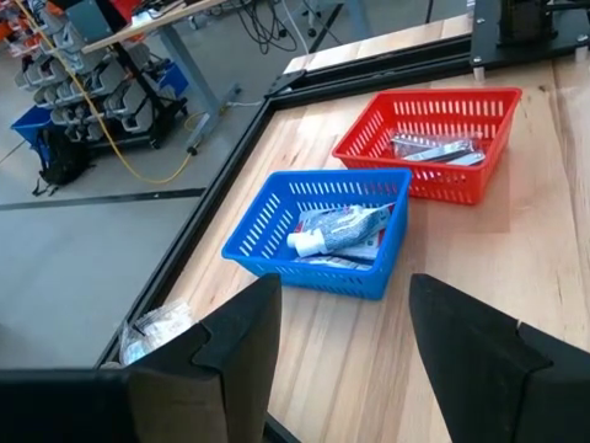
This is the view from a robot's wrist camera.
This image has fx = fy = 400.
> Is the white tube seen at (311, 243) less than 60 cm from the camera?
Yes.
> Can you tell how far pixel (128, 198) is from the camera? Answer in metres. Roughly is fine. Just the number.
2.67
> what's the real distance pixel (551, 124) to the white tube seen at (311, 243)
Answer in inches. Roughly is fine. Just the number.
11
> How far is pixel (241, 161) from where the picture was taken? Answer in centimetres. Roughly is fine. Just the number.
58
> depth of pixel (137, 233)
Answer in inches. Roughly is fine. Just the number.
91
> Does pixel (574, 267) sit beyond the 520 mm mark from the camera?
No.
